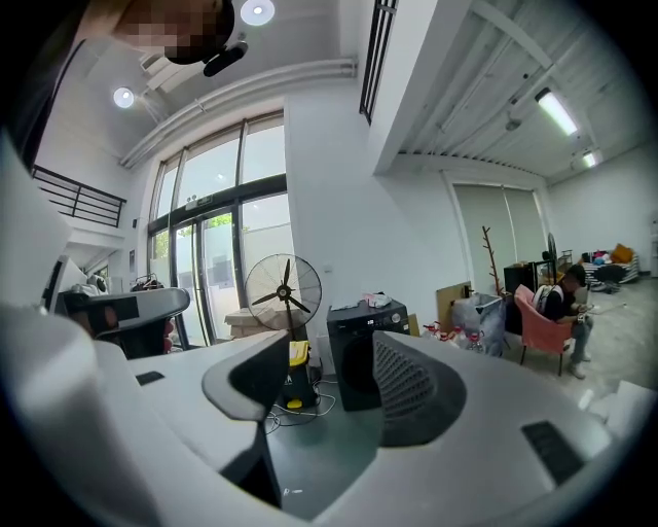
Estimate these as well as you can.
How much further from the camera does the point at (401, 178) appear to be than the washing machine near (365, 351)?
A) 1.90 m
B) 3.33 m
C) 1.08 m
C)
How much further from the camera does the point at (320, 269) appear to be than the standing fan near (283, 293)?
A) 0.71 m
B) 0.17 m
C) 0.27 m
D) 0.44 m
D)
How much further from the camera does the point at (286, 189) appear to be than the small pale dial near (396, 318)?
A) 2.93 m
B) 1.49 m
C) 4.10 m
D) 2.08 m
B)
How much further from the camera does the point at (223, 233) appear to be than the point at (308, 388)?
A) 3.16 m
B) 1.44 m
B)
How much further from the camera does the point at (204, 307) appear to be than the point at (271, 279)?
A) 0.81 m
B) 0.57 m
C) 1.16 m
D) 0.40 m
A)
